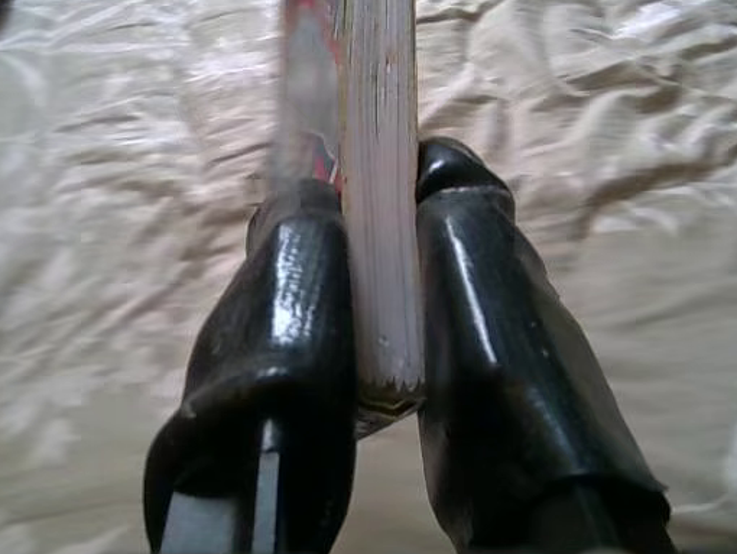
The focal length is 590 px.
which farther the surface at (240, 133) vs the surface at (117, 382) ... the surface at (240, 133)
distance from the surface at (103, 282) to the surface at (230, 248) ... 9.9 centimetres
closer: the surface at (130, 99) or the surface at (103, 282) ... the surface at (103, 282)
